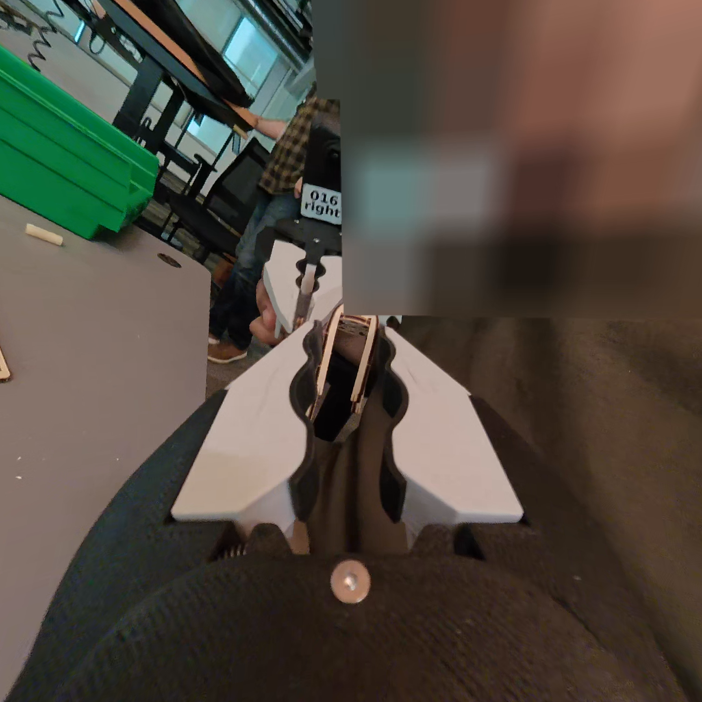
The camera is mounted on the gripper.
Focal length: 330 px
Question: Measure the straight-line distance from the surface at (226,377) to the surface at (272,37).
Answer: About 563.4 cm

Question: How far is the surface at (694,508) from where the picture was taken?
Answer: About 14.5 cm

Question: From this vantage point, how far off is the surface at (226,377)?
Answer: About 171.9 cm

